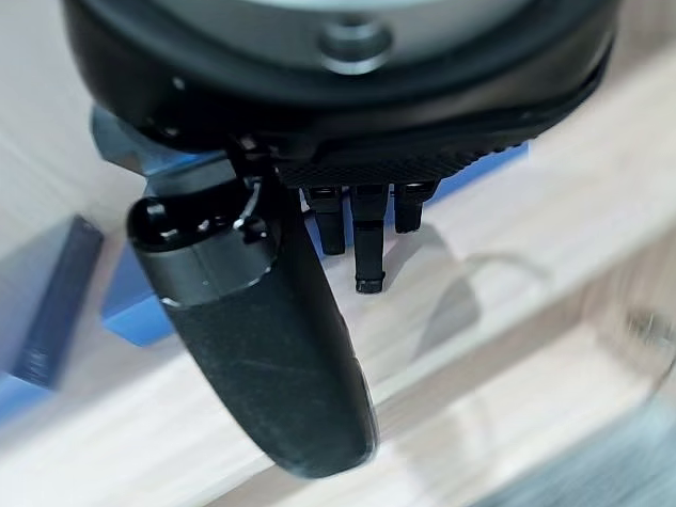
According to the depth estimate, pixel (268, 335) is 64 mm from the camera.
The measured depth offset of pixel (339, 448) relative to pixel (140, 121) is 26 mm.
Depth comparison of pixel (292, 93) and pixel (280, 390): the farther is pixel (280, 390).
